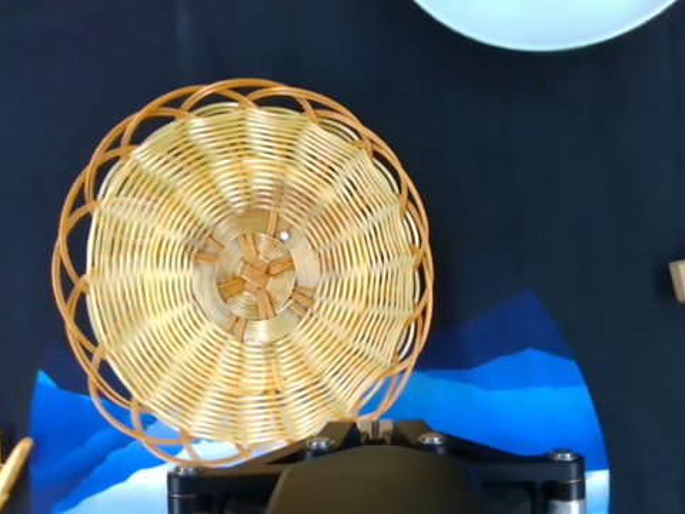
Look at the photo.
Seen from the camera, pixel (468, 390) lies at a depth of 379mm.
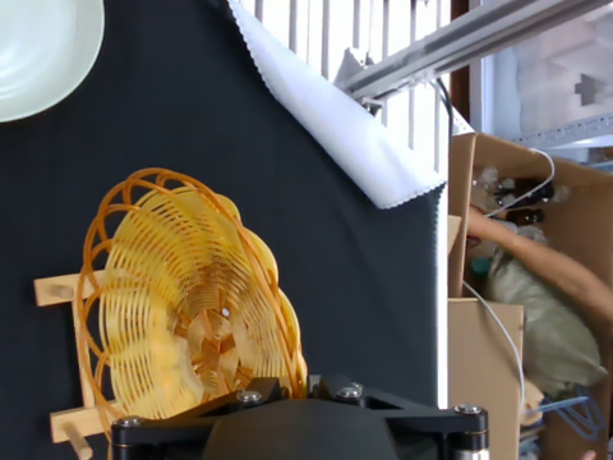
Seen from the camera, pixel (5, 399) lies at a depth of 460mm.
